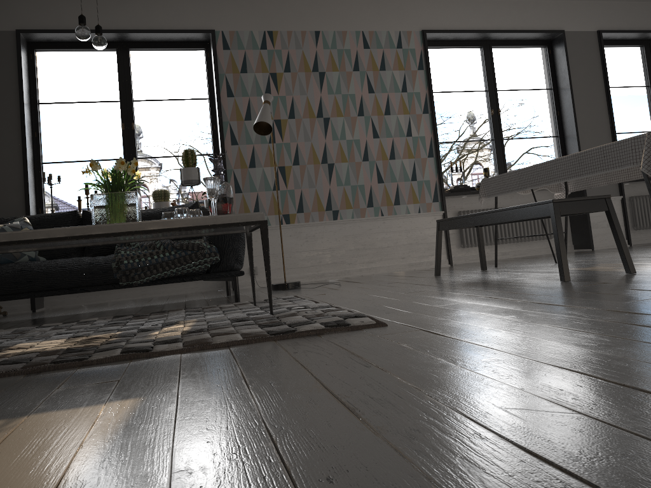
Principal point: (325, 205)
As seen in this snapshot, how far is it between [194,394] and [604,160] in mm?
3118

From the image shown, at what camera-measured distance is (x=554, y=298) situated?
2.39 meters

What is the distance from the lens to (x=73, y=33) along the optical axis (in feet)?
17.6

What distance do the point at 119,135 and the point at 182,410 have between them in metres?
36.5

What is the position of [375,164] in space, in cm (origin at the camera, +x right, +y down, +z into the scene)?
(53, -43, 598)

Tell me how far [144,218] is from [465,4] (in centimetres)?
439

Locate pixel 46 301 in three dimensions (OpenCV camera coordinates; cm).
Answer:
(-265, 91, 535)

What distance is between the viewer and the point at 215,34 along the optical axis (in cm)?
569

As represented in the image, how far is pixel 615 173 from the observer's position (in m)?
4.52

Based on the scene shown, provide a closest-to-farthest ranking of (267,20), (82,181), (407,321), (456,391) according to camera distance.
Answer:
(456,391), (407,321), (267,20), (82,181)

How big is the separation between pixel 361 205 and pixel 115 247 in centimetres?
260

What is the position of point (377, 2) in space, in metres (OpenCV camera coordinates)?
(0.58, -2.23, 6.18)

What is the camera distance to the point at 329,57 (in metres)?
5.98

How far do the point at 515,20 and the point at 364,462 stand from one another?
6.69 m

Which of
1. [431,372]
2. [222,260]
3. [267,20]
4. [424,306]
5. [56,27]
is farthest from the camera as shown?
[267,20]

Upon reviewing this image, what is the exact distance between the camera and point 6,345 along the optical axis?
7.91 ft

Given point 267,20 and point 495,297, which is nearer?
point 495,297

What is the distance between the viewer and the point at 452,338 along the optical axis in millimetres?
1663

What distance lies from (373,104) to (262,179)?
1460 mm

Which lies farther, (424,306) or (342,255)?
(342,255)

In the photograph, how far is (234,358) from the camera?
5.66ft

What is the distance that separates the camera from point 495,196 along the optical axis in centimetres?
478

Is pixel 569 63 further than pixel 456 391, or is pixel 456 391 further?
pixel 569 63
